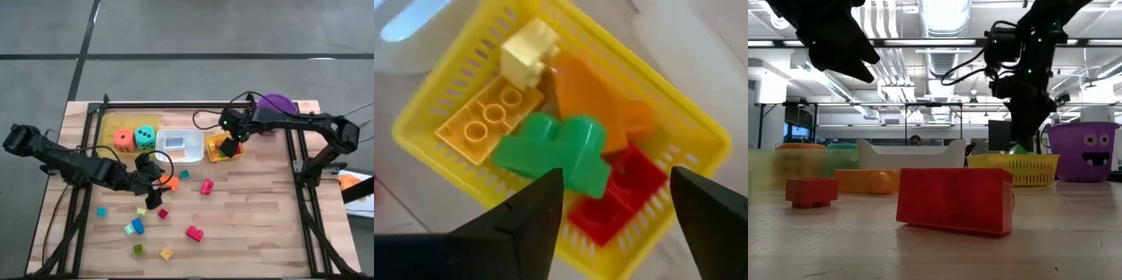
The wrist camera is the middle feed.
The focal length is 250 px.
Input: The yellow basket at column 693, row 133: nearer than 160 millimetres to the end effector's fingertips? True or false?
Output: True.
